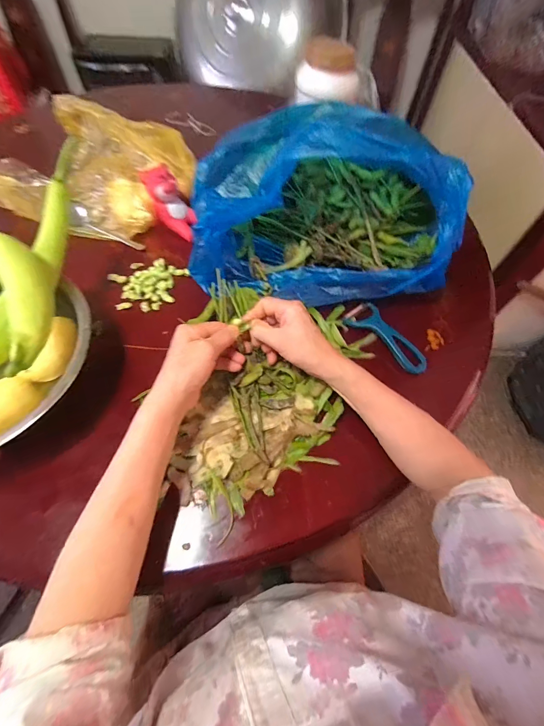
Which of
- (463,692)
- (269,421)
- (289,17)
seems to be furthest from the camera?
(289,17)

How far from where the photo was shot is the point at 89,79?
1.276 m

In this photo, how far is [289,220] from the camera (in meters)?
0.561

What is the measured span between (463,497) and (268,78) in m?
1.467

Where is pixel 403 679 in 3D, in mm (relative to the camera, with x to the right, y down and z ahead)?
(85, 203, 203)

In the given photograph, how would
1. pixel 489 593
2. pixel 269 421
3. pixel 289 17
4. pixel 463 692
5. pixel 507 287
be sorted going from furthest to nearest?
pixel 507 287 → pixel 289 17 → pixel 269 421 → pixel 489 593 → pixel 463 692

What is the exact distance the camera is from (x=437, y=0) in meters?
1.118

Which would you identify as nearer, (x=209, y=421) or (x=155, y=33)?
(x=209, y=421)

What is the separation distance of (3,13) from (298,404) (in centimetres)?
198.1

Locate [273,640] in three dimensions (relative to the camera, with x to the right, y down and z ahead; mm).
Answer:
(2, 226, 261)

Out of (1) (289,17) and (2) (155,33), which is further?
(2) (155,33)

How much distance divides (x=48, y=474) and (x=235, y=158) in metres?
0.515

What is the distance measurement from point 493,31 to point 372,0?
439 mm

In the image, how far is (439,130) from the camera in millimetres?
1386

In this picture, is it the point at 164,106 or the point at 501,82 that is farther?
the point at 501,82

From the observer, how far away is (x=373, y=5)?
1.137 meters

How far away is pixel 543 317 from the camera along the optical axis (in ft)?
3.564

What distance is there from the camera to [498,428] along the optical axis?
46.72 inches

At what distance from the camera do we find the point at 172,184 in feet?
1.811

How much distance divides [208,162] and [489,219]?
4.408 ft

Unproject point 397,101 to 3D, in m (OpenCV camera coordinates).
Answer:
(0.563, -1.164, 1.383)

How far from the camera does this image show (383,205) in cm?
49.5

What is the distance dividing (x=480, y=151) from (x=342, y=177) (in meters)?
1.091
